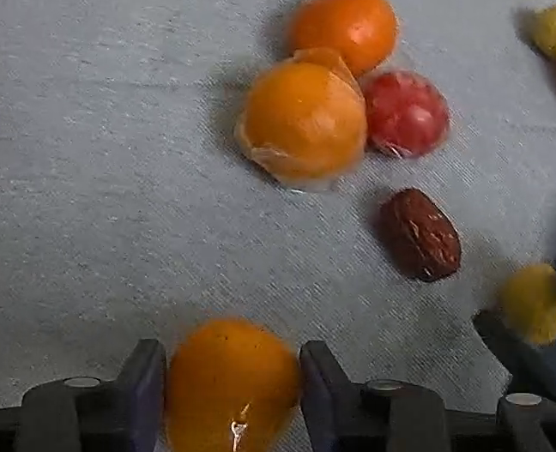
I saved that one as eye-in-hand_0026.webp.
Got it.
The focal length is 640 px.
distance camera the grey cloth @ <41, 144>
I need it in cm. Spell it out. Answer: Nineteen centimetres
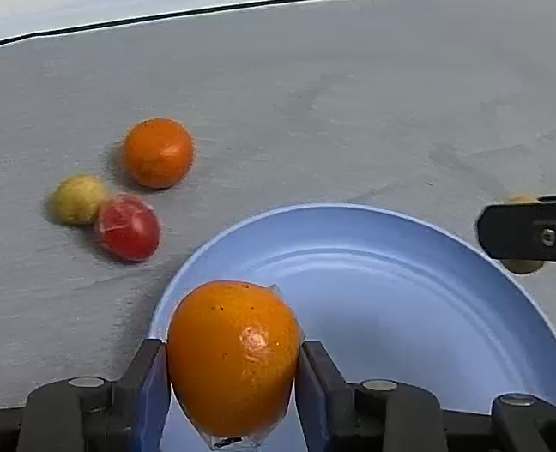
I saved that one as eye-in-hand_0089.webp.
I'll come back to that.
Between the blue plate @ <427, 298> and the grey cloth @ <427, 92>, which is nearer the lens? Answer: The blue plate
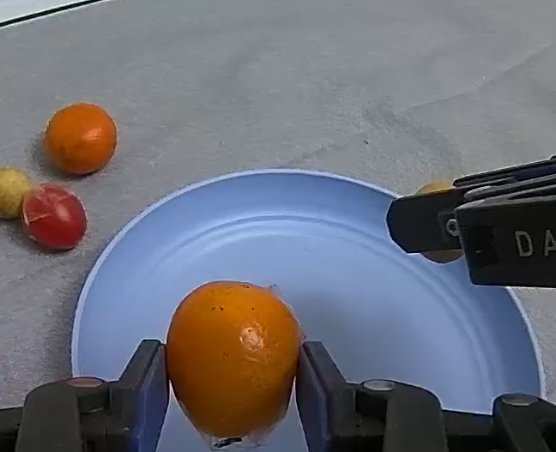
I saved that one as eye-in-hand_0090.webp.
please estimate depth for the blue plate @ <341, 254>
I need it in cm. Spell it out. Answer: Thirty-two centimetres
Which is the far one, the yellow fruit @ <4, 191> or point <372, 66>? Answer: Point <372, 66>
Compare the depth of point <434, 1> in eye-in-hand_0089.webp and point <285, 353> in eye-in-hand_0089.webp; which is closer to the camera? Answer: Point <285, 353> in eye-in-hand_0089.webp
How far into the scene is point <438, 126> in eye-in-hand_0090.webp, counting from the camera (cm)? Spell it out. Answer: Forty-one centimetres
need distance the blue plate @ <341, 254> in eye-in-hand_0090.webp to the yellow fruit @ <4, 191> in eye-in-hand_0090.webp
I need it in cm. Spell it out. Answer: Seventeen centimetres
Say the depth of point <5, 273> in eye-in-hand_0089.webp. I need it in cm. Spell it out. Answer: Twenty-eight centimetres
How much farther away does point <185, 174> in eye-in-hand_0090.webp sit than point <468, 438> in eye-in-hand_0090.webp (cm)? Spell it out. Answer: Twenty-five centimetres
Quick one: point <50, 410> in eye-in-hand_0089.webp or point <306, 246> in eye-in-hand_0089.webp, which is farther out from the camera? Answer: Point <306, 246> in eye-in-hand_0089.webp
